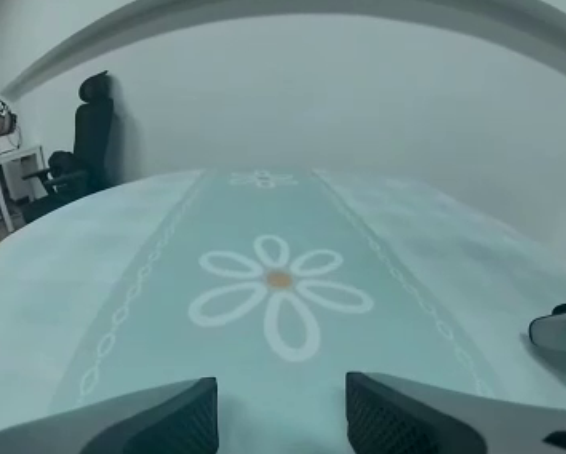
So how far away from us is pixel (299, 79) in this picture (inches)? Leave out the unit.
38.1
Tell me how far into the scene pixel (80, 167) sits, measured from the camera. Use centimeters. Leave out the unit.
117.8
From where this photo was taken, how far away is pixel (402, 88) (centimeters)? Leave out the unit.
84.9
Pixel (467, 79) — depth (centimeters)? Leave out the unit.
74.1
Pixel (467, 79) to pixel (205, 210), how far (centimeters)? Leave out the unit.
106.4
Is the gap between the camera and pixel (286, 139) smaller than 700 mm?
No
